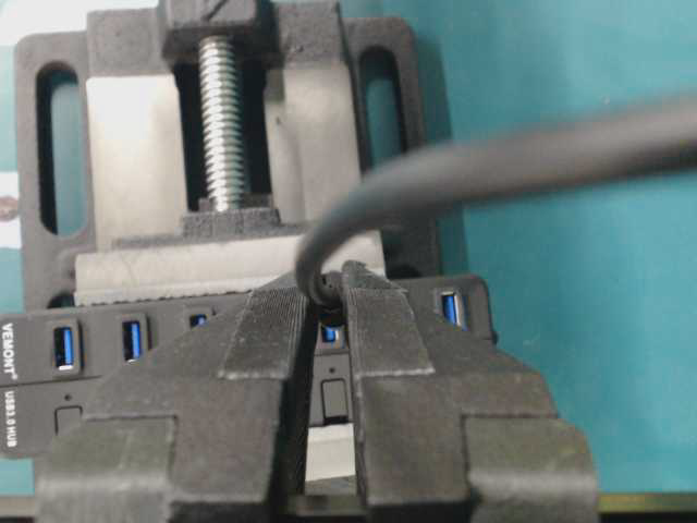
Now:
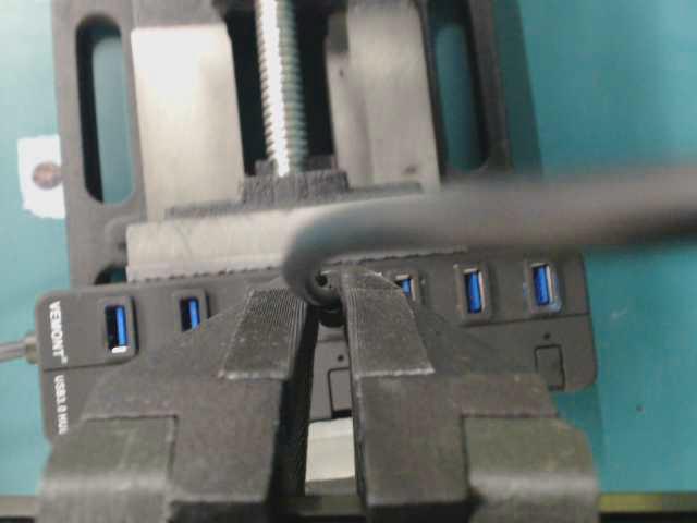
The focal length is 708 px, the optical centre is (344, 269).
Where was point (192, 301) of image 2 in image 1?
[134, 324]
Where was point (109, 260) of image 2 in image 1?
[59, 287]
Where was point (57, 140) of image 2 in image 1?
[15, 176]
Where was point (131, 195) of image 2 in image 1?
[82, 228]
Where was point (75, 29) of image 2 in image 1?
[36, 76]
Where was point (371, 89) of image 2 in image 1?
[305, 136]
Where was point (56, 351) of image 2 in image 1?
[7, 369]
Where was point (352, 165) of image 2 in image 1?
[285, 203]
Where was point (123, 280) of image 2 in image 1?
[71, 305]
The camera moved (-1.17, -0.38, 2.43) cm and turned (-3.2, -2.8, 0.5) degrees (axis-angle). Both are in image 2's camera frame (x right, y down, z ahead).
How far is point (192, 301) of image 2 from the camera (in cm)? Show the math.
In image 1: (134, 324)
Lens distortion: small
Without the rotation = (134, 324) rotated by (3.2, 2.8, -0.5) degrees = (172, 286)
Disparity in x = 172 − 192 = -20 px
Pixels from centre = 172 − 344 = -172 px
Depth = (focal length × move right − pixels from centre × move ahead) ÷ disparity = (708 × (-1.17) − (-172) × 2.43) ÷ (-20) = (-828.36 − (-417.96)) ÷ (-20) = -410.4 ÷ (-20) = 20.5 cm
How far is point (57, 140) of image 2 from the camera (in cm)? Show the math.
In image 1: (15, 176)
Lens distortion: small
Without the rotation = (15, 176) rotated by (3.2, 2.8, -0.5) degrees = (53, 141)
Disparity in x = 53 − 57 = -4 px, too small to triangulate
Depth ≈ 25.9 cm
